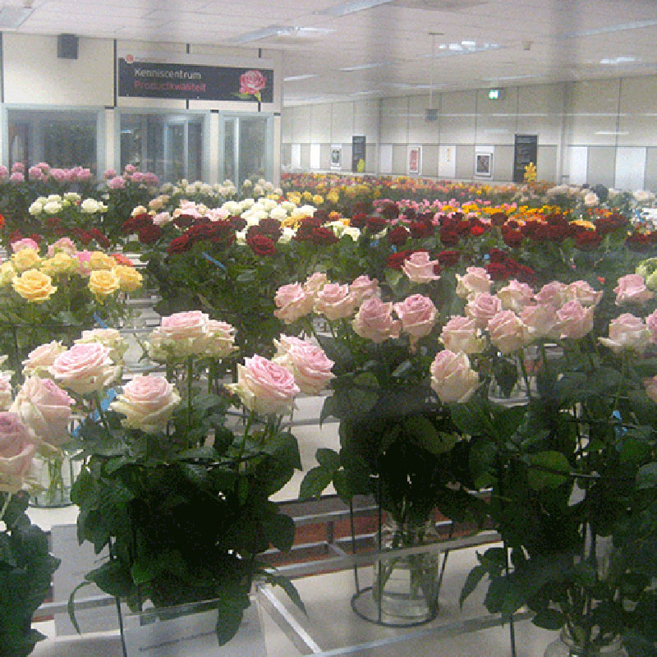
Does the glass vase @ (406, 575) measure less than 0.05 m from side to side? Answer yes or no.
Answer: no
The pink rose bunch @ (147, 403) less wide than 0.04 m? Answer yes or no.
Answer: no
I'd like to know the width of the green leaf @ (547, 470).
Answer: 0.05 m
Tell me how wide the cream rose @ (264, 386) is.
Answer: 0.08 m
